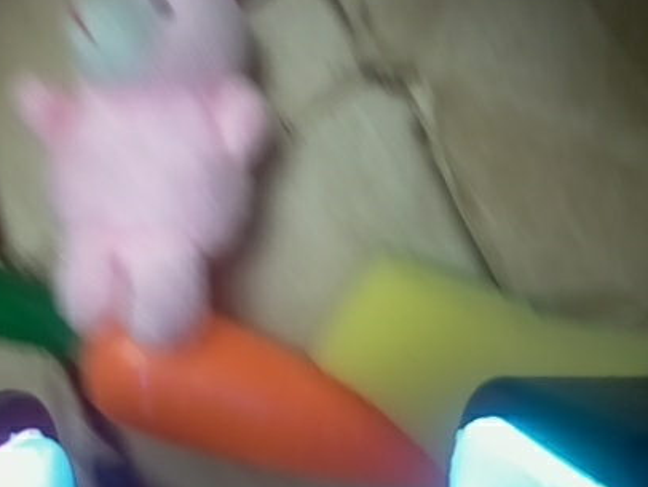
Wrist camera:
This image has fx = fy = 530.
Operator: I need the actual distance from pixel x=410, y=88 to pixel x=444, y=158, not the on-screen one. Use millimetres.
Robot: 18 mm
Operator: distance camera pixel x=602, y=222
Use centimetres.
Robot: 12.8 cm
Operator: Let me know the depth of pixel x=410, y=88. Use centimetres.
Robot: 12.6 cm
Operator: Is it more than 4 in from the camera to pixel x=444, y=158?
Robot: yes
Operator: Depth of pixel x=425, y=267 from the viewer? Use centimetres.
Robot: 12.8 cm
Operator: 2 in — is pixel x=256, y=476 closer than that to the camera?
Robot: no
